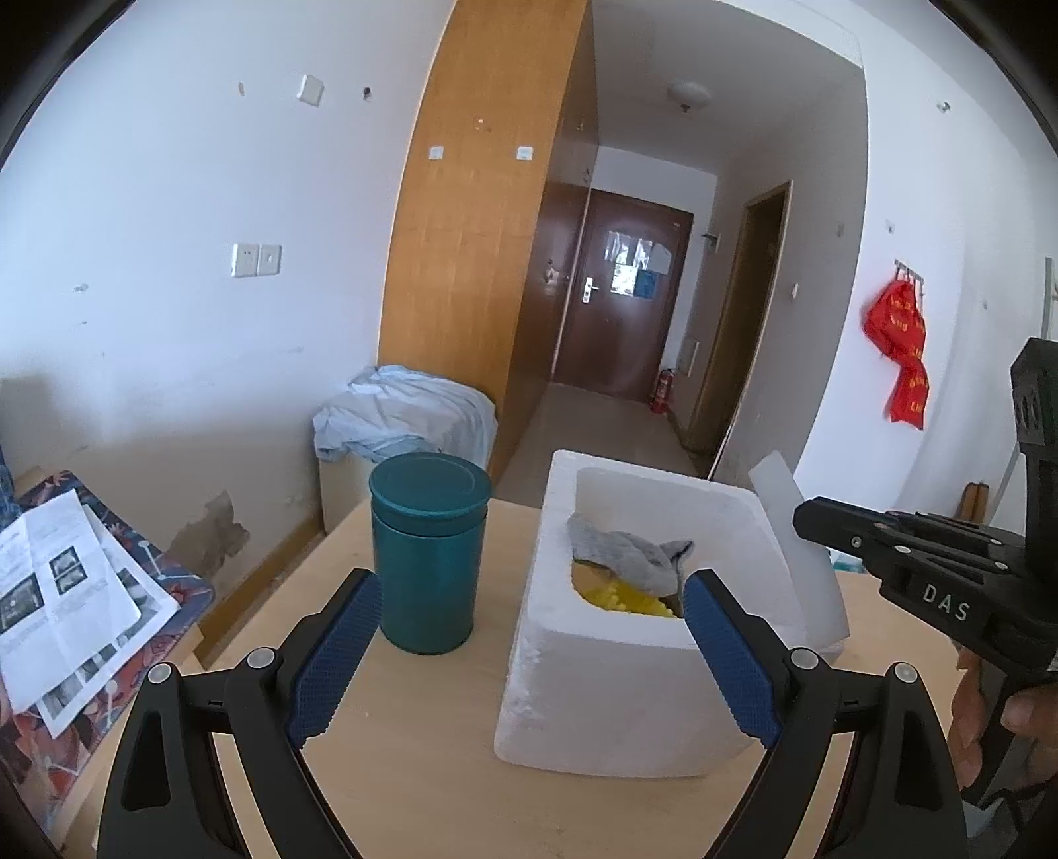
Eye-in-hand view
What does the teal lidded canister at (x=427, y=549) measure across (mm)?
75 millimetres
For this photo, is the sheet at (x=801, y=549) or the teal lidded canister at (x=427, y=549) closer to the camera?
The sheet
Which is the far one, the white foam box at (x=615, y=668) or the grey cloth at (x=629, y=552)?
The grey cloth
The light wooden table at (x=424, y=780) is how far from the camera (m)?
0.195 metres
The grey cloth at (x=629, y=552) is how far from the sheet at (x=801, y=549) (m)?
0.091 metres
